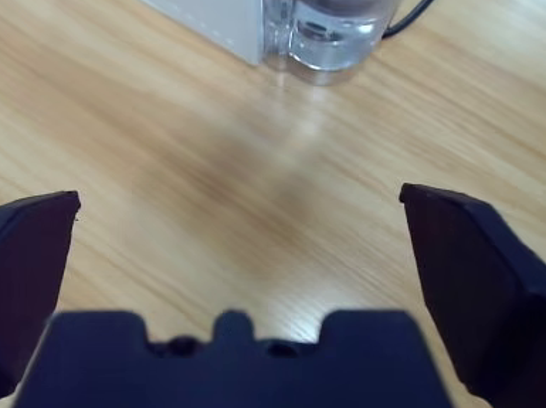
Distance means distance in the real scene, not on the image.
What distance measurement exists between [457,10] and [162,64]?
0.732ft

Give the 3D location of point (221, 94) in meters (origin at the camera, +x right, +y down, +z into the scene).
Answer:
(-0.039, -0.083, 0.318)

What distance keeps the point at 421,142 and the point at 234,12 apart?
6.25 inches

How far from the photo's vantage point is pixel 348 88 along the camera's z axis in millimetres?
320

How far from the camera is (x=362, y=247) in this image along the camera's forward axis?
0.304 m

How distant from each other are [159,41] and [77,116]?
0.283 ft

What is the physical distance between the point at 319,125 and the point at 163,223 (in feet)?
0.444

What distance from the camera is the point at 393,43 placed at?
325mm

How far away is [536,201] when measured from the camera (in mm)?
310

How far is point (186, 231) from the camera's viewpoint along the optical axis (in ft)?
0.996

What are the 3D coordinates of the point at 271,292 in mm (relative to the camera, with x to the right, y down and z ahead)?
(-1, 63, 298)

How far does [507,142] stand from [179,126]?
23.6 cm

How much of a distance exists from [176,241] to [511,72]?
0.888 ft

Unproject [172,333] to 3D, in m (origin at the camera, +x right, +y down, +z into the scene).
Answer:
(-0.072, 0.093, 0.293)

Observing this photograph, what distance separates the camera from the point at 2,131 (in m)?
0.312

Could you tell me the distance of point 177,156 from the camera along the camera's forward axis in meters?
0.311

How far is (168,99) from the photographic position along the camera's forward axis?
31.7 centimetres

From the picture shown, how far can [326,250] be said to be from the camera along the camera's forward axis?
303 millimetres
